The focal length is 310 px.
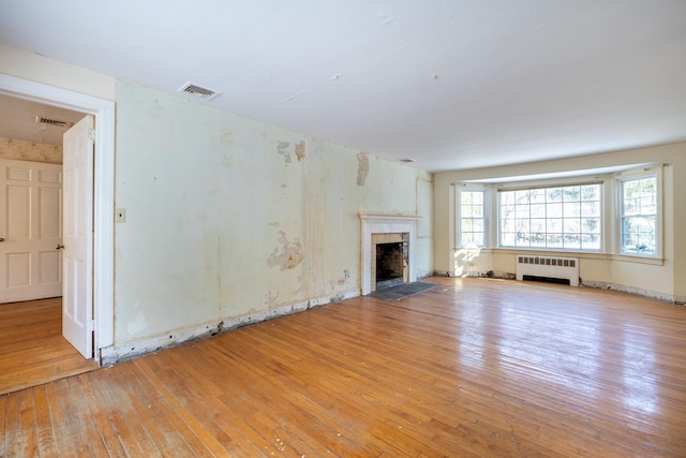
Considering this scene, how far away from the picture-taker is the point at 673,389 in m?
2.22

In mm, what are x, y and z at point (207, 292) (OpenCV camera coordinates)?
(-1425, 664, 3238)

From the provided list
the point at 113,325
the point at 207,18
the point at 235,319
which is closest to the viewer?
the point at 207,18

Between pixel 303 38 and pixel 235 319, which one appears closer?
pixel 303 38

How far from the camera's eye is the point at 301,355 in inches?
111

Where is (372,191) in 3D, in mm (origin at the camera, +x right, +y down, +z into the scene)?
(521, -663, 5449)

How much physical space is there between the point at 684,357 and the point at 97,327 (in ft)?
16.8

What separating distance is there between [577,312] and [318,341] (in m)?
3.58

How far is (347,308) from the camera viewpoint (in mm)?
4426

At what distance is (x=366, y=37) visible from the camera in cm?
205

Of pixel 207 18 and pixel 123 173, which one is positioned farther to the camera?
pixel 123 173

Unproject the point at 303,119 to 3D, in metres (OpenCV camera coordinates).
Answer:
(-0.46, -1.29, 3.65)

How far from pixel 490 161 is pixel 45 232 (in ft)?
24.8

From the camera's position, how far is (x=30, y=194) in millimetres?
4543

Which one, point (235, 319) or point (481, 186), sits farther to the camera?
point (481, 186)

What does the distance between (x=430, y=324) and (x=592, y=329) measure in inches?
70.6

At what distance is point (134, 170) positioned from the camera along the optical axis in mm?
2760

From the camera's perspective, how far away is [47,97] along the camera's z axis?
7.68 feet

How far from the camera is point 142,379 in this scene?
2.36 m

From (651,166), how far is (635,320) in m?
2.78

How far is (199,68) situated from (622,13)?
9.39 ft

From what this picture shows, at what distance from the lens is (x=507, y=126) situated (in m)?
3.82

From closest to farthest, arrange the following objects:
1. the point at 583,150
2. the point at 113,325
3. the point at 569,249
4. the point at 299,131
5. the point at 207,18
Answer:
the point at 207,18, the point at 113,325, the point at 299,131, the point at 583,150, the point at 569,249
